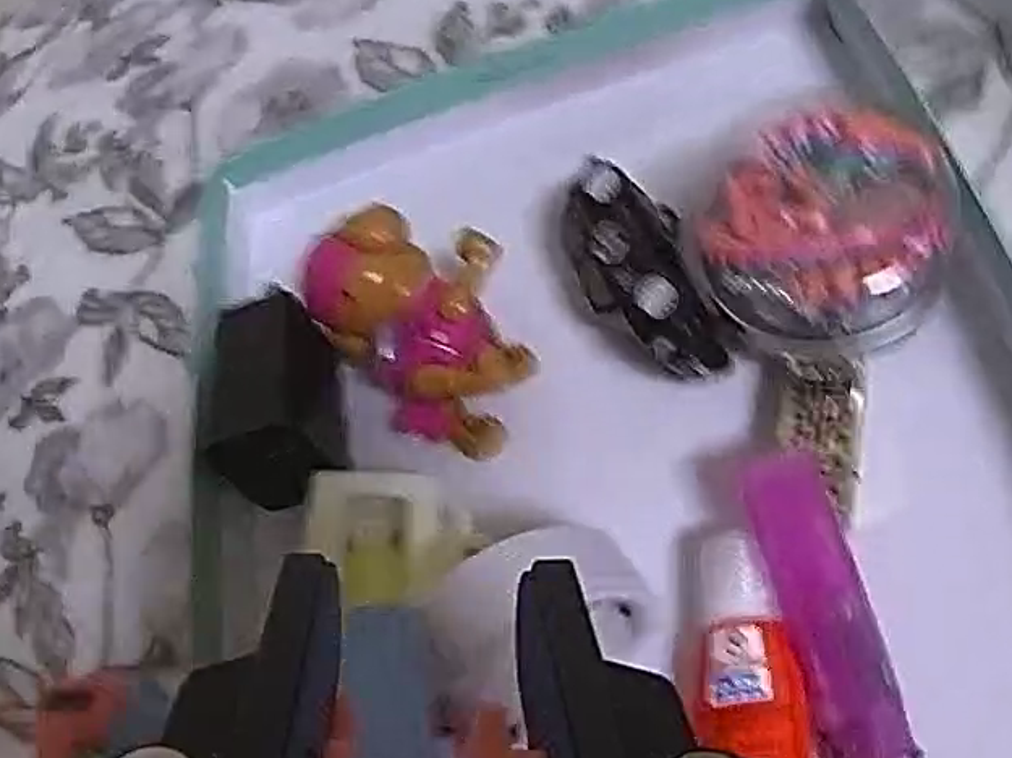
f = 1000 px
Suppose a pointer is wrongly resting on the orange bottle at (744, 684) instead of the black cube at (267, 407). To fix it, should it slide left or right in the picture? Left
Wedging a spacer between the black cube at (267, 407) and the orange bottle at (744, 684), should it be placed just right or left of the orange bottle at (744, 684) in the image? Left
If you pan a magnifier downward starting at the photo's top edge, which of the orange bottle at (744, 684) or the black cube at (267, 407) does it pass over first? The black cube
